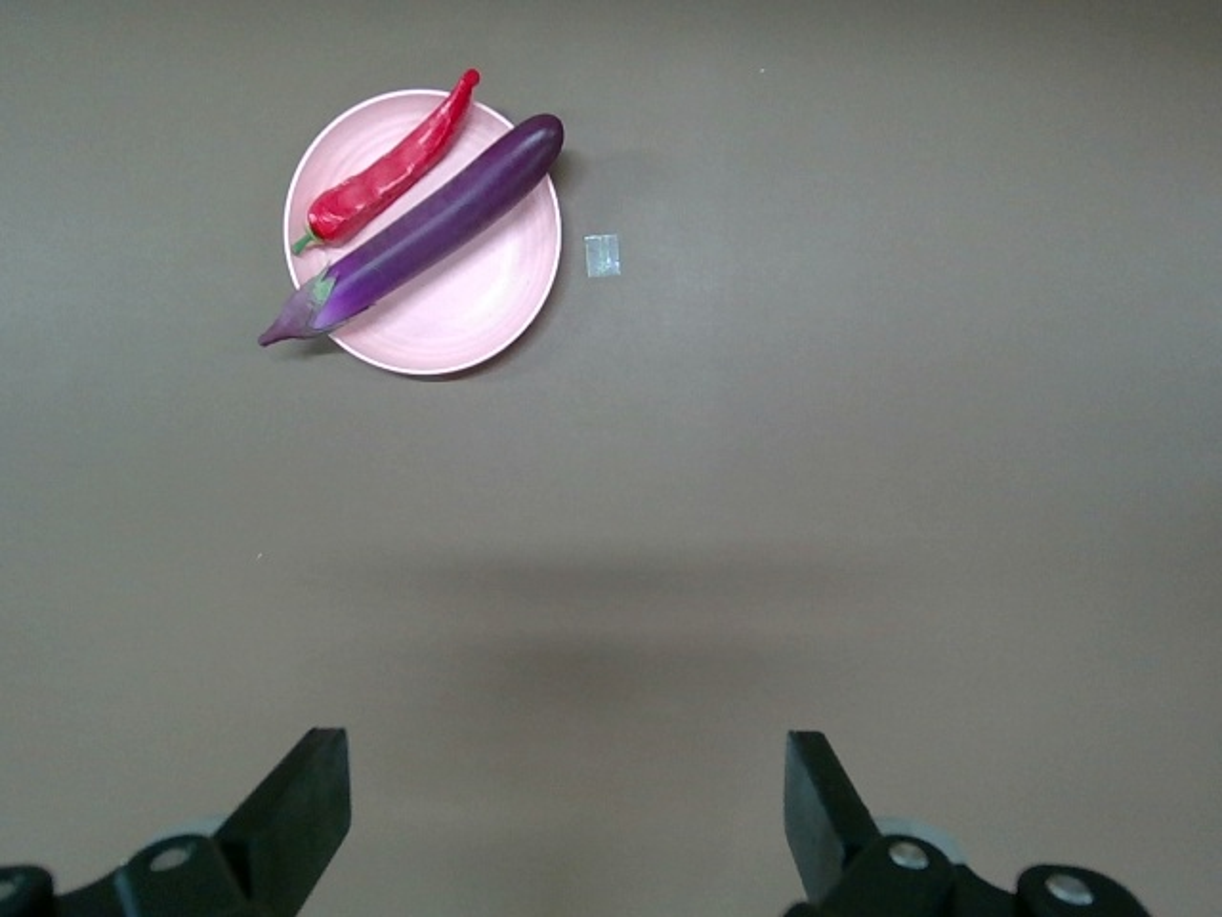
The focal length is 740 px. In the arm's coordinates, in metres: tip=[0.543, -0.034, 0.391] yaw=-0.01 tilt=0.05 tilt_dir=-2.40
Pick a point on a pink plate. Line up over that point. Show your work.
Pink plate: at (501, 304)
Going straight down, the gripper lands at: (622, 486)
Offset right in the picture: about -0.086 m
Offset up in the picture: about 0.136 m
Picture right, in the arm's axes = (cos(yaw), sin(yaw)) = (cos(-0.01), sin(-0.01)) = (1.000, -0.010)
Picture up, in the arm's axes = (-sin(yaw), cos(yaw)) = (0.010, 1.000)
Move = offset right * picture right + offset up * picture up = -0.086 * (1.000, -0.010) + 0.136 * (0.010, 1.000) = (-0.085, 0.137) m
Goal = tip + move = (0.543, -0.034) + (-0.085, 0.137) = (0.458, 0.103) m
Length of the move = sqrt((-0.085)^2 + 0.137^2) = 0.161 m
Lined up already (within 0.02 m)? 0.161 >= 0.02, so no
